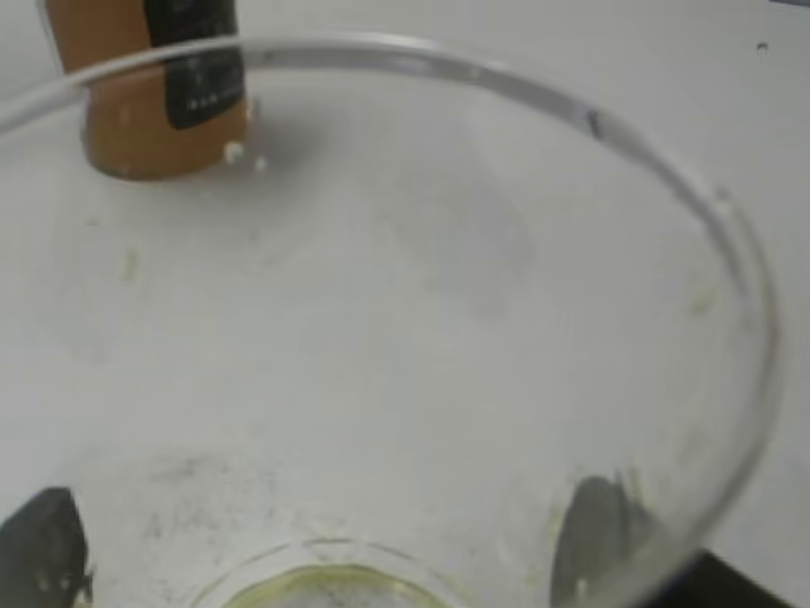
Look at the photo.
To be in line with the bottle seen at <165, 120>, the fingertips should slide 4 cm left.
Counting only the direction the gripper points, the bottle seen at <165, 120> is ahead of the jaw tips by 13 cm.
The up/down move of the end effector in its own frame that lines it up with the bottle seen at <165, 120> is 4 cm up.
